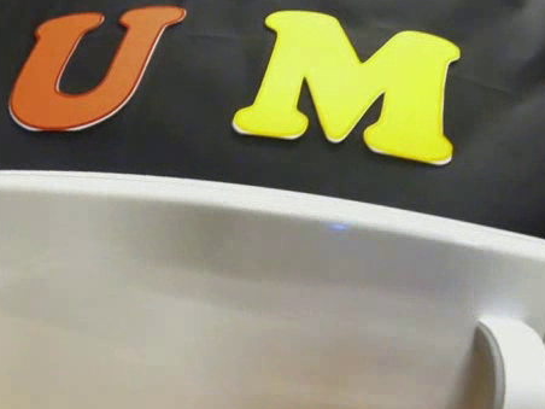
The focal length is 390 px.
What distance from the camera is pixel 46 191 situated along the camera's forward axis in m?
0.115

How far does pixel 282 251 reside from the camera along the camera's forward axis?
4.27 inches

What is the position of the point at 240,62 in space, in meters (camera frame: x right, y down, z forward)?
(-0.062, -0.267, 0.595)

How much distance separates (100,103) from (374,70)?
0.441 m

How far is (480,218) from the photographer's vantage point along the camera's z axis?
54.0cm

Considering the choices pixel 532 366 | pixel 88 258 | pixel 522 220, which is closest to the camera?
pixel 532 366

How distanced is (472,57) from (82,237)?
2.309 ft

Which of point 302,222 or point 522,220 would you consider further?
point 522,220

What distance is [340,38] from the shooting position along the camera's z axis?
60.2 cm

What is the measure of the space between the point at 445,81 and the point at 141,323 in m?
0.642

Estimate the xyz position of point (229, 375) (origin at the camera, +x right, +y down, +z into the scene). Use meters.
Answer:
(-0.015, 0.059, 0.109)

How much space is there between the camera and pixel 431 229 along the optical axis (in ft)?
0.349

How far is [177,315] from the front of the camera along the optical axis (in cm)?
11.1

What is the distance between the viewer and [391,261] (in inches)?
4.18

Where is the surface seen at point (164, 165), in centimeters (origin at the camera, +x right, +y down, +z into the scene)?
(-16.4, -7.2, 57.2)

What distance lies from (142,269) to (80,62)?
645mm

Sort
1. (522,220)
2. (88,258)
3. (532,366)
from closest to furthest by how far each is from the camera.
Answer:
(532,366) < (88,258) < (522,220)

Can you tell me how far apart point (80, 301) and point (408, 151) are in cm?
54.5

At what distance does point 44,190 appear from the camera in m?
0.115

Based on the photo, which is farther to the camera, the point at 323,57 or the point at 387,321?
the point at 323,57

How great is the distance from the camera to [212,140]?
0.579m

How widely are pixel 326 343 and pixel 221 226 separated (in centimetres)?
5.0

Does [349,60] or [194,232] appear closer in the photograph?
[194,232]
